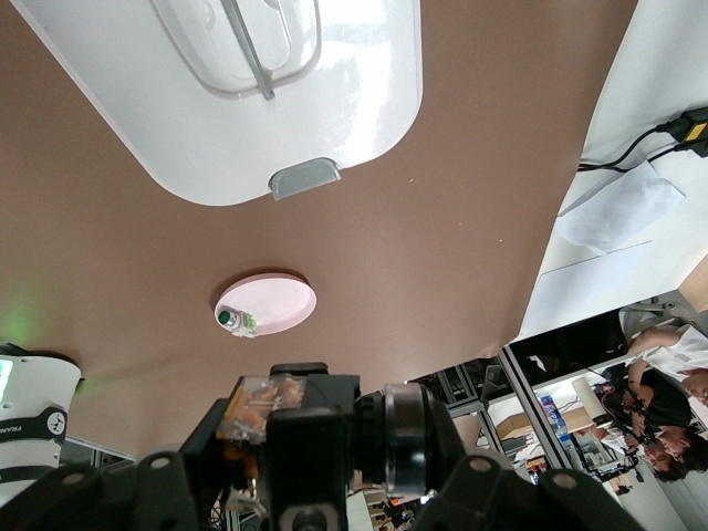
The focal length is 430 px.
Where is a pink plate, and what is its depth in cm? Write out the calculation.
Location: (279, 299)
Opposite edges: (215, 311), (316, 297)
Size in the image = sqrt((316 - 215)**2 + (311 - 297)**2) = 102 px
Real size ~ 18.0 cm
Distance = focal length * real size / size in the image = 430 * 18.0 / 102 = 75.9 cm
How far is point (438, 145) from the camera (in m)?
0.603
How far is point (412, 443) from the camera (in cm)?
12.5
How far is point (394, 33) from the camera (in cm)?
30.5
